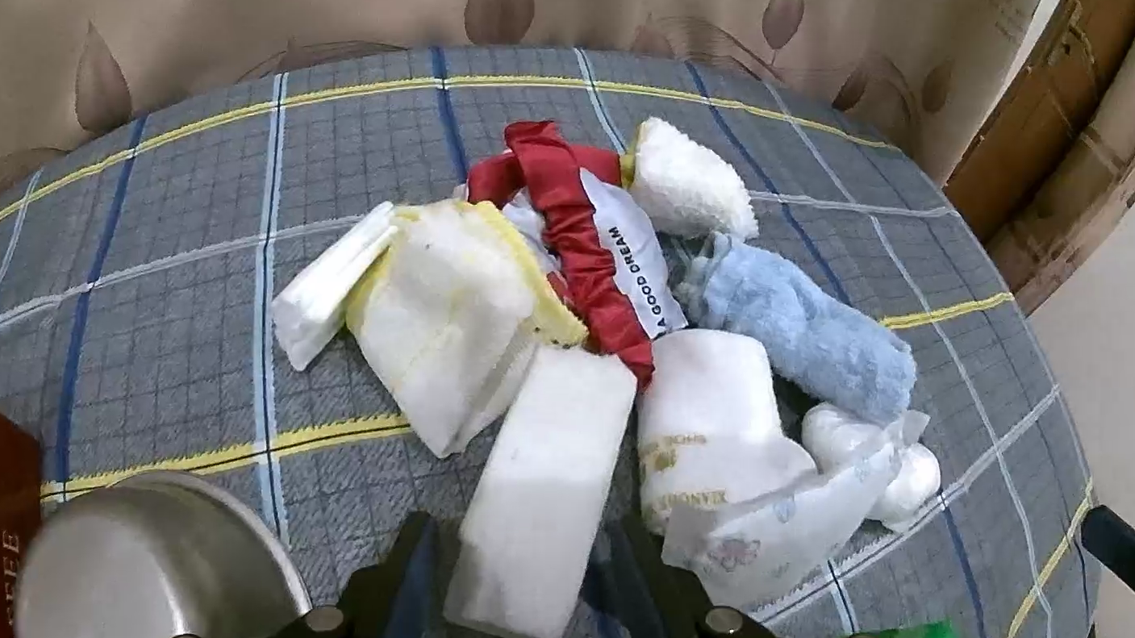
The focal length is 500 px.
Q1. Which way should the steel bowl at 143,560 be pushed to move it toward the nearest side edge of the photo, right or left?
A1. Left

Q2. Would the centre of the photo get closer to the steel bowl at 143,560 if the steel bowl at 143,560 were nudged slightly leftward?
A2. No

